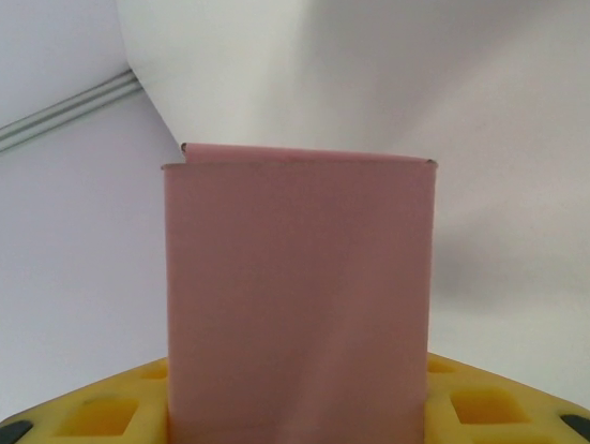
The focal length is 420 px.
From the viewpoint of this photo, the spot at (169, 134) is 790 millimetres away.
The spot at (381, 123) sits 234 millimetres from the camera.
The spot at (561, 292) appears at a camera distance of 191 millimetres.
In the depth comparison of the spot at (244, 180) and the spot at (49, 373), the closer one is the spot at (244, 180).
The picture puts the spot at (331, 221) at a depth of 63 millimetres.
